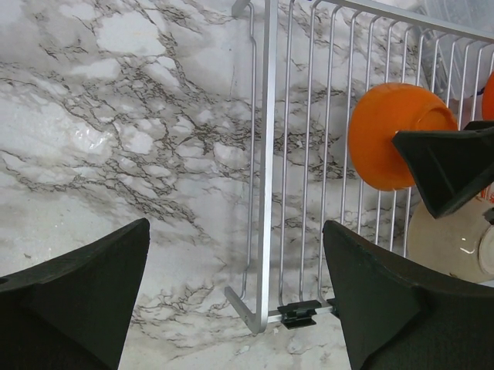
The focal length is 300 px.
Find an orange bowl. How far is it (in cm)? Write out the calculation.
Location: (394, 107)
Endpoints: (360, 175), (427, 90)
Apparent size = sqrt((427 - 360)**2 + (175 - 90)**2) = 108 px
True size ~ 10.1 cm
Distance = focal length * true size / apparent size = 300 * 10.1 / 108 = 28.1 cm
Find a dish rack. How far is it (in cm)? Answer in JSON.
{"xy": [387, 38], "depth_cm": 37.7}
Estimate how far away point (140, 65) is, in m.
0.282
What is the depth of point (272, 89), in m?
0.230
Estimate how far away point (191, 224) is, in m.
0.313
